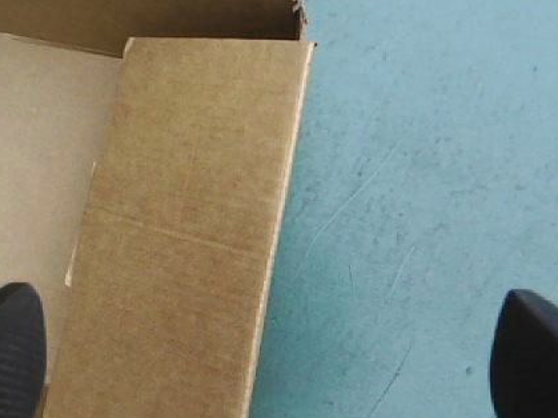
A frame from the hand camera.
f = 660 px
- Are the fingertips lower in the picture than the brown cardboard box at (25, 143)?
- Yes.
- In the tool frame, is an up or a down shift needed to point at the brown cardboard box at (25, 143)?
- It's down.
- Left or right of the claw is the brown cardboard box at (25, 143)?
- That's left.
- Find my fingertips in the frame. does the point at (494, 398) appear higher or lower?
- In the frame, the point at (494, 398) appears lower than the fingertips.
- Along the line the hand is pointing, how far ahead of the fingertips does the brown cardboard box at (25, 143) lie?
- Around 241 mm to go.
